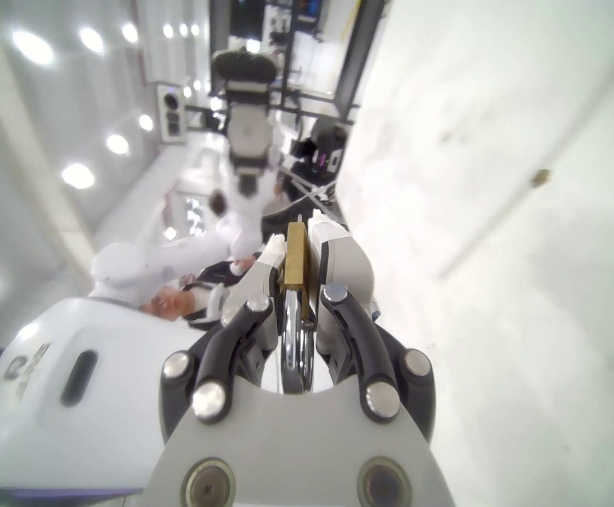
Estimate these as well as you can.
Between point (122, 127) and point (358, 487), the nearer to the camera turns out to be point (358, 487).
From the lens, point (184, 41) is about 415.3 centimetres away.
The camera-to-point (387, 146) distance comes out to 37.1 centimetres.
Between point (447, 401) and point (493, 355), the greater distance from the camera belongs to point (447, 401).
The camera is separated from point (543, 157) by 15.1 centimetres.
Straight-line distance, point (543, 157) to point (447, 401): 22.3 centimetres.
